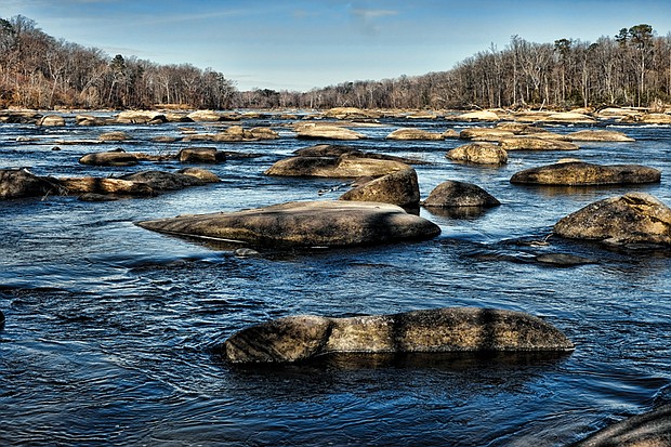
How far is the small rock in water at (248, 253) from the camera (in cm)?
942.2
